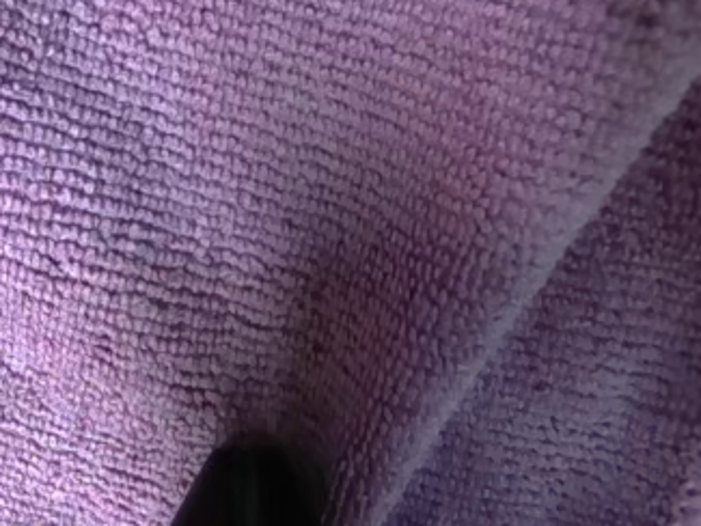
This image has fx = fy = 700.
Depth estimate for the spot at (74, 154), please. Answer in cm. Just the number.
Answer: 8.1
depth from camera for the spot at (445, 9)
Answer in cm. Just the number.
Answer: 8.0
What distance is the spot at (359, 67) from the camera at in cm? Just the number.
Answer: 8.3
